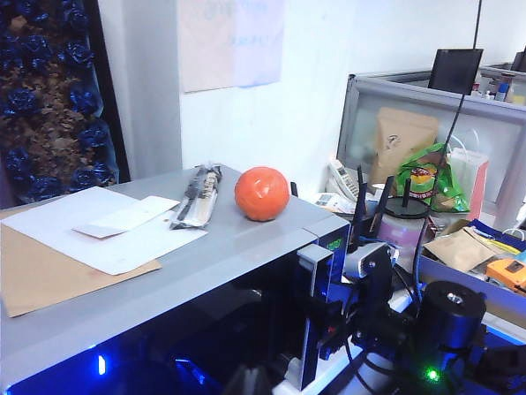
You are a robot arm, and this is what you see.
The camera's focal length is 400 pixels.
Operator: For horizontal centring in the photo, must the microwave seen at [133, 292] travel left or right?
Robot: right
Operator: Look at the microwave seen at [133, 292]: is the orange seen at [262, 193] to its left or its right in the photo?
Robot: right
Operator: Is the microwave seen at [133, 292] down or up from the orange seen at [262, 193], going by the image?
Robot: down
